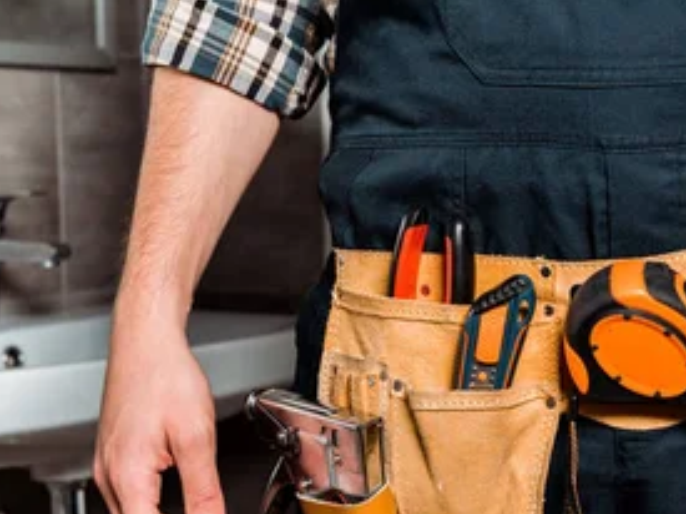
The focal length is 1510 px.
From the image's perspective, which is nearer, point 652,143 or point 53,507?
point 652,143

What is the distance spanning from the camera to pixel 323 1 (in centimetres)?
105

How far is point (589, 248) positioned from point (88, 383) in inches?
27.7

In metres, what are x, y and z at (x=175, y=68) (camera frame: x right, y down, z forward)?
(-0.11, -0.13, 1.02)

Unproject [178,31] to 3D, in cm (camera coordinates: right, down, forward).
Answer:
(-11, -15, 102)

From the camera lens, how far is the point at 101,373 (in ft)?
4.80

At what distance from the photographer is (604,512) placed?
0.89 meters

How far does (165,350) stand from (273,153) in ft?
3.50

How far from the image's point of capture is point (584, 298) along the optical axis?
84cm

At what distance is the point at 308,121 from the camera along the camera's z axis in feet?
6.37

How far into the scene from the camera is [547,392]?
0.88 metres

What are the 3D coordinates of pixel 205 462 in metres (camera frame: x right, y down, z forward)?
(-0.08, 0.13, 0.93)

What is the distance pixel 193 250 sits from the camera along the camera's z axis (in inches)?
39.4

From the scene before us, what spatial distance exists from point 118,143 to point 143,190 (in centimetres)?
105

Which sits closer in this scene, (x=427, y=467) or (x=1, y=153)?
(x=427, y=467)

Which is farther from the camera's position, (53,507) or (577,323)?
(53,507)

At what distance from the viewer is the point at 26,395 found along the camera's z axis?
140 cm

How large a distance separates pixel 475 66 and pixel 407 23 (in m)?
0.06

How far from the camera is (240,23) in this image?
3.36ft

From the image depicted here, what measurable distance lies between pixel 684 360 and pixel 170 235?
1.15 feet

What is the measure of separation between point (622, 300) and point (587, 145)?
0.10 m
